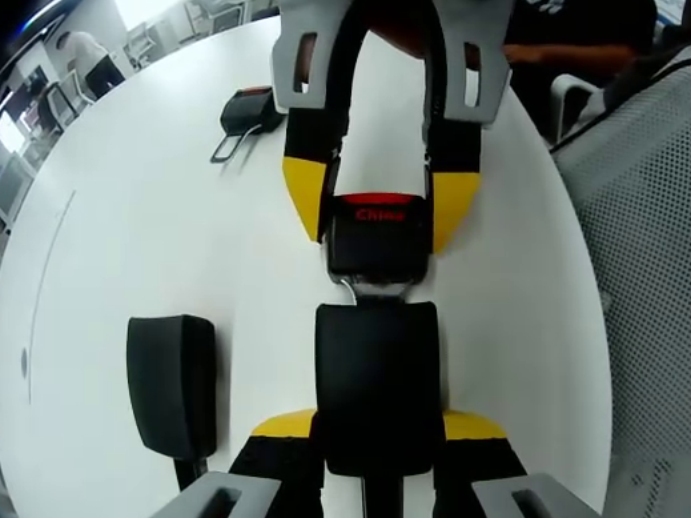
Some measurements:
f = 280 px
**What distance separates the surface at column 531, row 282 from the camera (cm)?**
13.1 centimeters.

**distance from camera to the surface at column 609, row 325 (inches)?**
5.1 inches.

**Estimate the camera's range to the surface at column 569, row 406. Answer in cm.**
About 9.9 centimeters.

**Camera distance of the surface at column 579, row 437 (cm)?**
Roughly 9.0 centimeters from the viewpoint.

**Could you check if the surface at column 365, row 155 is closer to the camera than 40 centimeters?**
yep

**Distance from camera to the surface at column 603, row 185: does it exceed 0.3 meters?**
nope

